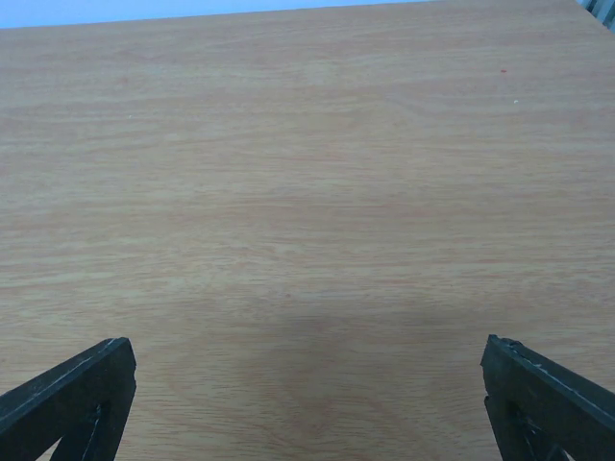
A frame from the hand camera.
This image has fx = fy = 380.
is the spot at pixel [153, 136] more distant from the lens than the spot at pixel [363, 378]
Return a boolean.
true
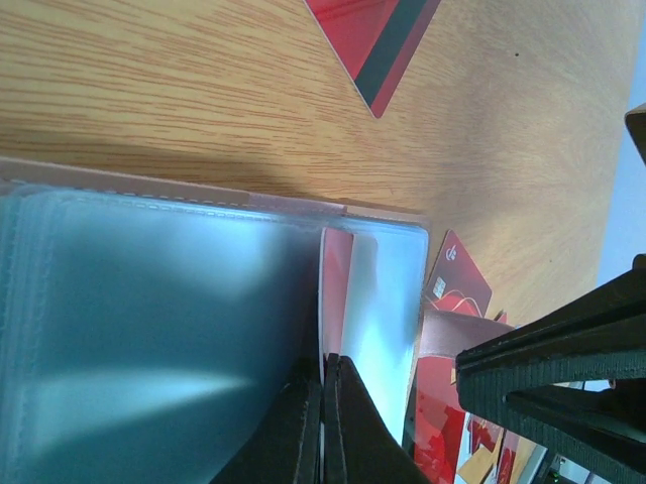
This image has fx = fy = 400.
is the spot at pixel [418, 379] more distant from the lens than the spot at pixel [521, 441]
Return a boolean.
false
